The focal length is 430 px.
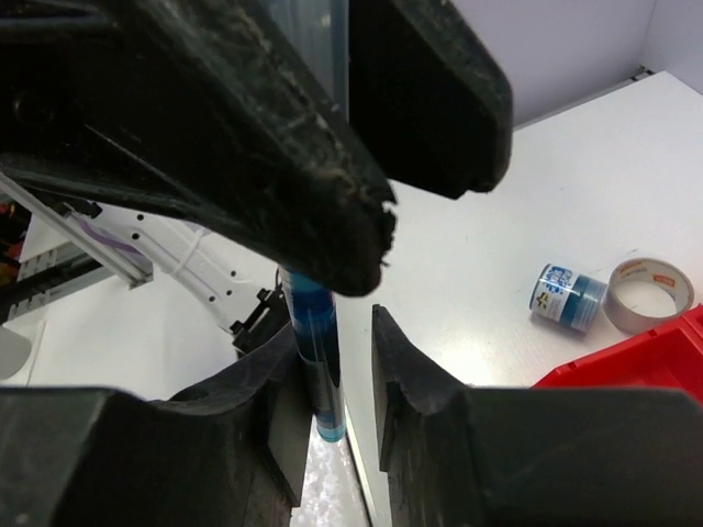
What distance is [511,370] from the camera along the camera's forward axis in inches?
20.94

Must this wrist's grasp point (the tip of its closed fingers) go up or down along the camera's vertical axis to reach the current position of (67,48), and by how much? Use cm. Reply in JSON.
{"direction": "up", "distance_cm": 4.5}

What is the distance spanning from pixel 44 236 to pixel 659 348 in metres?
1.16

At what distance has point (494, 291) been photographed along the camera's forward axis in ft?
1.96

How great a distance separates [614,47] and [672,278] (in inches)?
18.49

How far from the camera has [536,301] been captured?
0.53 m

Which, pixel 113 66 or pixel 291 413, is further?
pixel 291 413

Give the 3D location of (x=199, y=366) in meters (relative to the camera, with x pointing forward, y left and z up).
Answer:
(0.654, 0.246, -0.161)

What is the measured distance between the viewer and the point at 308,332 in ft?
0.31

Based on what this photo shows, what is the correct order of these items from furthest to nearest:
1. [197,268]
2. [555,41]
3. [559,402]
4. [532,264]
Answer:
[555,41], [532,264], [197,268], [559,402]

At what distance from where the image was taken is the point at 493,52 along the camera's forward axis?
2.278 ft

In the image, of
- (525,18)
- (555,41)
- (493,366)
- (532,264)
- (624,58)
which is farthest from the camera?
(624,58)

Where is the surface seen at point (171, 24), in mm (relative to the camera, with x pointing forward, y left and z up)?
(36, 16, 20)

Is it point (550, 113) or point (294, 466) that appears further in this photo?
point (550, 113)

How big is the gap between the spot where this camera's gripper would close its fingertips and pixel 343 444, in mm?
434

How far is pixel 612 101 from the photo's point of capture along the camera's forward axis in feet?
2.43

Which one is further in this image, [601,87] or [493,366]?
[601,87]

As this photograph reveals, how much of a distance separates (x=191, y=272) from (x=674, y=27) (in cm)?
83.1

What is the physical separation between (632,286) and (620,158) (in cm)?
23.2

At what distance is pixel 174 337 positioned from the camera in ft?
2.29

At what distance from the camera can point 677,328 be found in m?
0.43

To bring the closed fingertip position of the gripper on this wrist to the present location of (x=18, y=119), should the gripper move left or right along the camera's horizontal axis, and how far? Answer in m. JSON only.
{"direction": "left", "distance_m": 0.052}

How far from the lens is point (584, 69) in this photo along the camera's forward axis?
0.77 m

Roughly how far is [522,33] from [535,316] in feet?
1.50

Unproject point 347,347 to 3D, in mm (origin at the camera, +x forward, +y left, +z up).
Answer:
(610, 19, -123)

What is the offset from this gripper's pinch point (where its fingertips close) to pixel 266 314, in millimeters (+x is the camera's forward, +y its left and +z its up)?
(354, 104, -44)

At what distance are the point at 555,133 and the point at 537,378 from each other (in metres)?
0.44
